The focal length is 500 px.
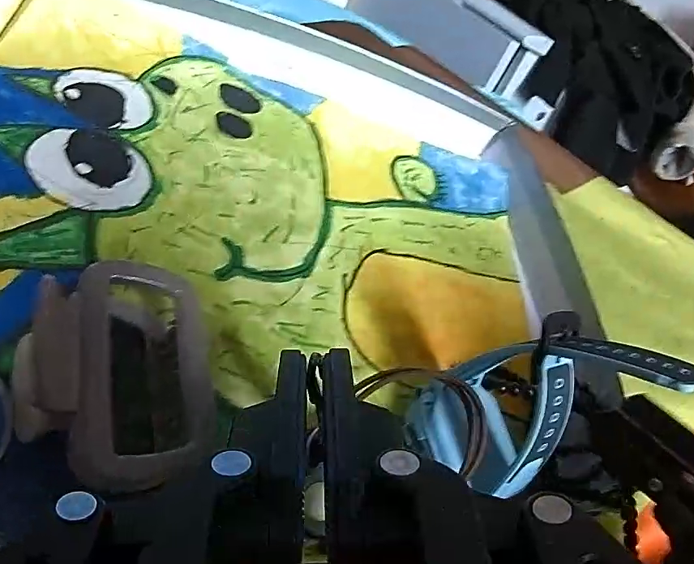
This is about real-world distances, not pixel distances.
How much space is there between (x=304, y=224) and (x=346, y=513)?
15.8cm

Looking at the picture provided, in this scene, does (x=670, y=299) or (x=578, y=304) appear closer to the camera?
(x=578, y=304)

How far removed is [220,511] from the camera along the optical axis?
0.236 feet

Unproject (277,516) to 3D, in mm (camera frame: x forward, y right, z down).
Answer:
(74, -11, 38)

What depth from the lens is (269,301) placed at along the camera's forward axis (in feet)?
0.620

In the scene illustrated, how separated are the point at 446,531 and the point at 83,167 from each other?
0.183 meters

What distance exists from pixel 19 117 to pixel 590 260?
1.184 ft

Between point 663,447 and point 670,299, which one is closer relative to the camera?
point 663,447

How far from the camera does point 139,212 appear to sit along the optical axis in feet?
0.589

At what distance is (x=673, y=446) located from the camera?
16.4cm

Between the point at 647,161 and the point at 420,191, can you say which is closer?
the point at 420,191

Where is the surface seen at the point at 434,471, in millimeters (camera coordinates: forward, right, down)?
(80, 15, 33)

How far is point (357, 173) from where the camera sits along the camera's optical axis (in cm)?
25.5

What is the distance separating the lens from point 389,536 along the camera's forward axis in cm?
7.2

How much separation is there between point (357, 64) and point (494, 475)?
0.226 m

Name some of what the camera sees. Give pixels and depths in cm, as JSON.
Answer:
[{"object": "grey watch case", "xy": [133, 379], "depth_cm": 11.9}, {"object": "shallow tray", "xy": [304, 36], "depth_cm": 25.4}]

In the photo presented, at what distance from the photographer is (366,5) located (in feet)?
2.725

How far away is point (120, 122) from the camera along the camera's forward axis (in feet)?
0.647
